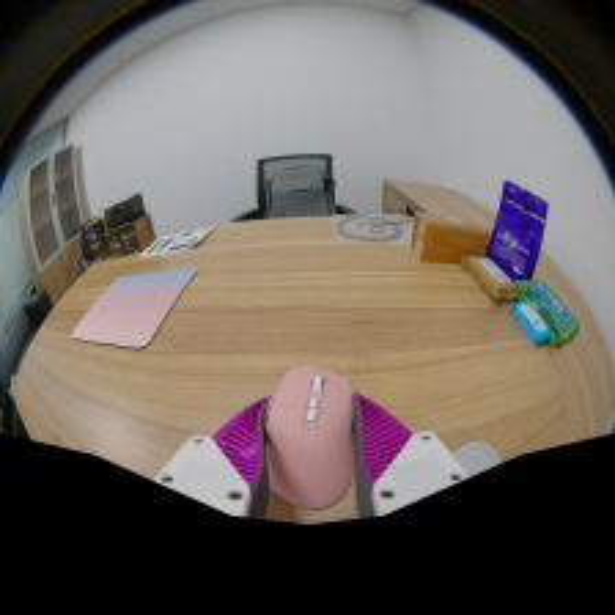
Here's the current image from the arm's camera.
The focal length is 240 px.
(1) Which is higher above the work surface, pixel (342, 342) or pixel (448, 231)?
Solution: Pixel (448, 231) is higher.
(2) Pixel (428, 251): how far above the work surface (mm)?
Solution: Its height is 25mm.
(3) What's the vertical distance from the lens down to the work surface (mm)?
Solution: The camera is at 200mm.
